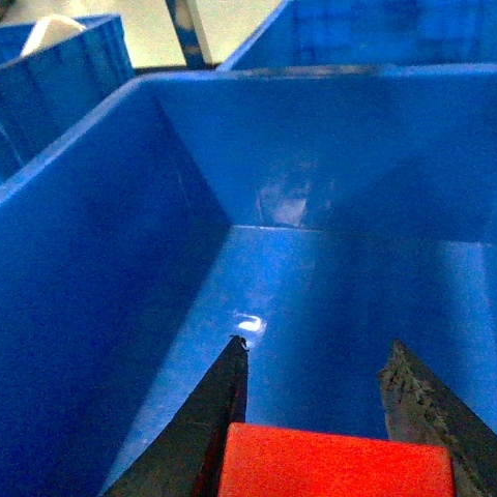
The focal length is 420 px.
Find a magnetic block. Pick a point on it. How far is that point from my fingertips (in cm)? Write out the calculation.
Where the fingertips would meet: pixel (315, 353), depth: about 10.1 cm
Magnetic block: pixel (335, 464), depth: about 6.6 cm
Forward = object depth - fingertip depth = 6.6 - 10.1 = -3.5 cm
Right of the fingertips: about 0.0 cm
Down from the fingertips: about 1.0 cm
Distance = sqrt(forward^2 + right^2 + down^2) = sqrt((-3.5)^2 + 0.0^2 + 1.0^2) = 3.6 cm
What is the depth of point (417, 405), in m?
0.075
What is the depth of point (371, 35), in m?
0.676
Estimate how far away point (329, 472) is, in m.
0.065
